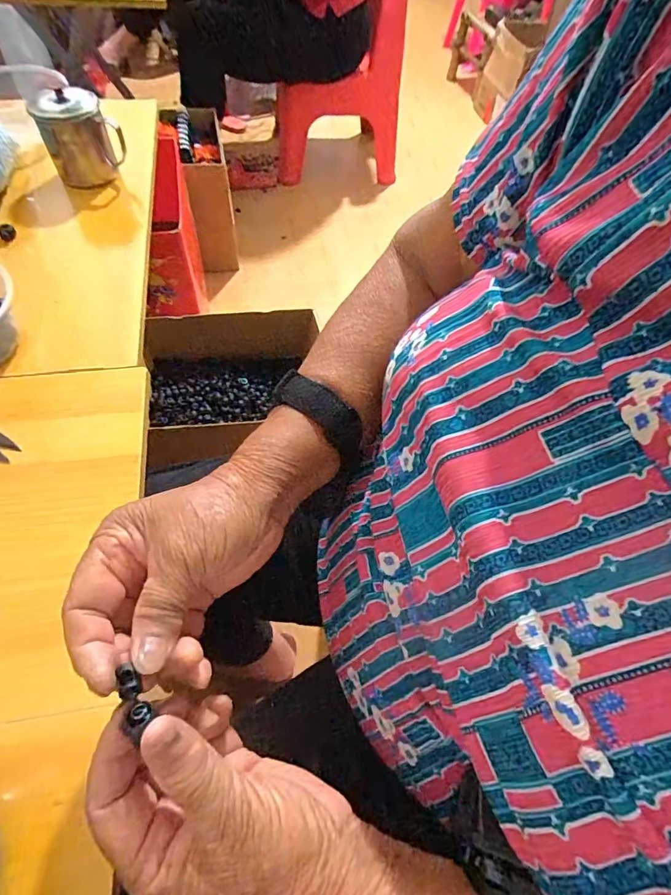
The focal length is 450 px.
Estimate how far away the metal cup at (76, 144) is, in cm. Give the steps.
Endpoints: (58, 88), (106, 185)
Real span ≈ 13.9 cm
Span in pixels = √((106 − 58)² + (185 − 88)²) = 108 px
Distance = focal length × real span / span in pixels = 450 × 13.9 / 108 = 57.9 cm
